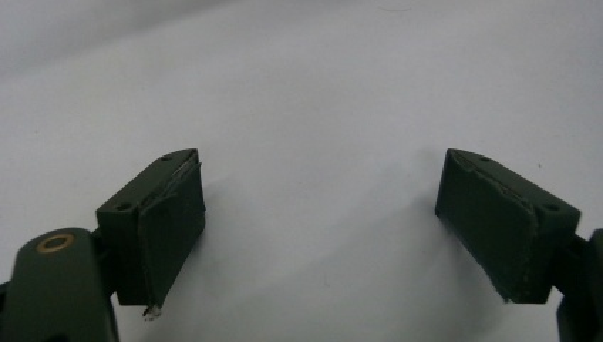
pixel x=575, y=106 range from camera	12.8 cm
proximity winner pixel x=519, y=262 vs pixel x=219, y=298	Pixel x=519, y=262
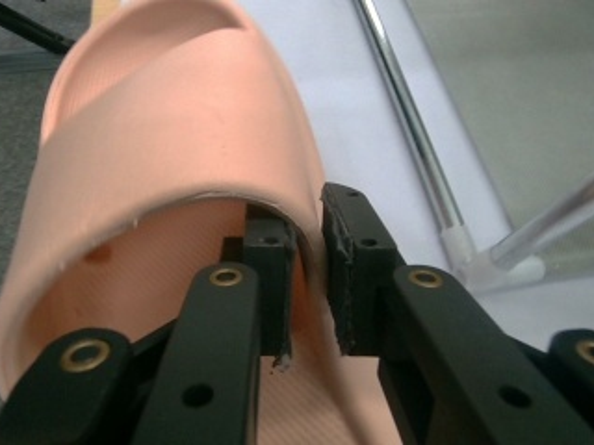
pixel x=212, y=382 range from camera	5.3 cm
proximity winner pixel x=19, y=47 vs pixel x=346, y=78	Pixel x=346, y=78
